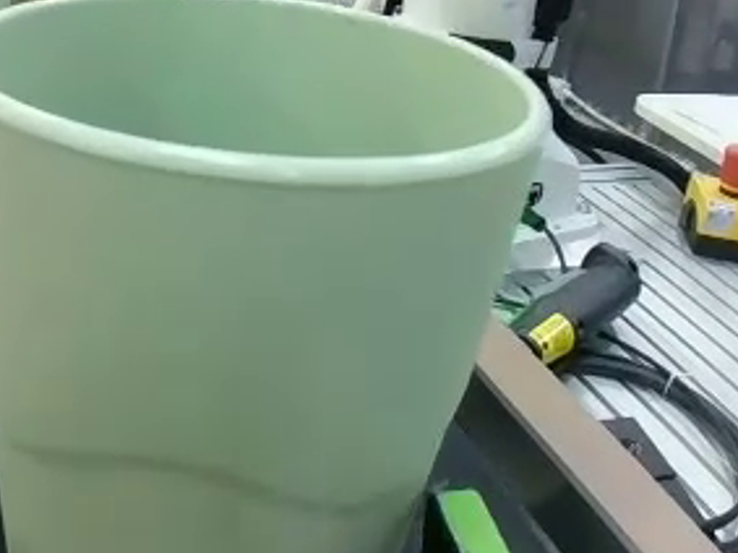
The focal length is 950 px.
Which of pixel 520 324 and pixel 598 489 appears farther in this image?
pixel 520 324

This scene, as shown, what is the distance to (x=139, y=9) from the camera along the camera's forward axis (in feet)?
0.531

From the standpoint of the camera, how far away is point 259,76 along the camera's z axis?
0.568 feet

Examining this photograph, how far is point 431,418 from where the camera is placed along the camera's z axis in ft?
0.439

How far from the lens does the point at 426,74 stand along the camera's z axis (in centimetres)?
16.2

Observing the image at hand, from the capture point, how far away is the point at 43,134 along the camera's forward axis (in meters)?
0.099

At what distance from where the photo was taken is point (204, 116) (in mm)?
173

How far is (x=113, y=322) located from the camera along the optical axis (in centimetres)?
10.8

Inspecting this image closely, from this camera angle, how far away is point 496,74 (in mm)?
148

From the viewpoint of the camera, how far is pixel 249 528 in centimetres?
12.5

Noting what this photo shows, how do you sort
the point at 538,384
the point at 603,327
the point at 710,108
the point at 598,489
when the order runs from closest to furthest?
the point at 598,489, the point at 538,384, the point at 603,327, the point at 710,108

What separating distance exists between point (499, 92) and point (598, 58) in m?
3.910

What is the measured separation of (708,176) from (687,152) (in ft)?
0.391

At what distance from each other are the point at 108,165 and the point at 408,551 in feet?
0.654

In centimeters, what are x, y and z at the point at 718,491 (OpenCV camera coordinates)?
(22.2, 13.4, 55.9)

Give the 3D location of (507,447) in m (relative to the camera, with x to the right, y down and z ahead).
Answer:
(0.047, 0.057, 0.314)

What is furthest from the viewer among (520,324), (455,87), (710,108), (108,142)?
(710,108)

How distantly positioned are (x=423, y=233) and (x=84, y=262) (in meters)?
0.039

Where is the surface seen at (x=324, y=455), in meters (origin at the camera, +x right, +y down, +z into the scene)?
(-0.005, 0.023, 0.122)

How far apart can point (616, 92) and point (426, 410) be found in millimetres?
3859

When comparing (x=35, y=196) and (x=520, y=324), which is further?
(x=520, y=324)

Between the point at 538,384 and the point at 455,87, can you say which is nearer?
the point at 455,87
